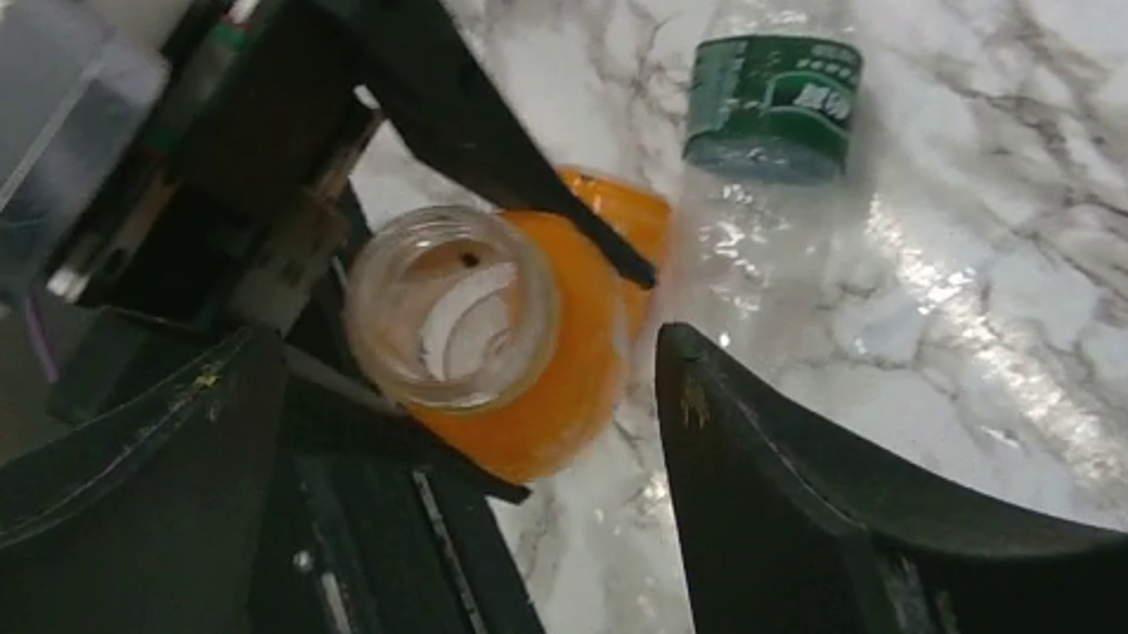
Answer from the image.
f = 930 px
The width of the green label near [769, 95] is 7.2 centimeters.
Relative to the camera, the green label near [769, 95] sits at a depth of 40.5 centimeters.
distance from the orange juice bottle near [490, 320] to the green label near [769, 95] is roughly 26.7 centimeters
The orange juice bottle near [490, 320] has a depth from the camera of 17.7 centimeters.
